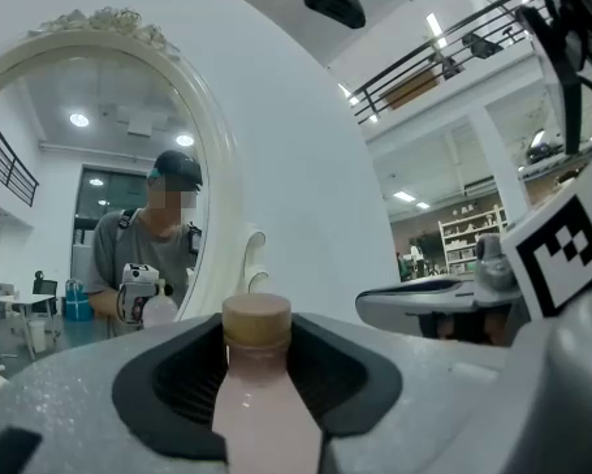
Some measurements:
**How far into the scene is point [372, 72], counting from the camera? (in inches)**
141.2 inches.

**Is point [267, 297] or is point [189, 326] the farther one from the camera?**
Point [267, 297].

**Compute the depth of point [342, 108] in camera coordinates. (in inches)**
34.4 inches.

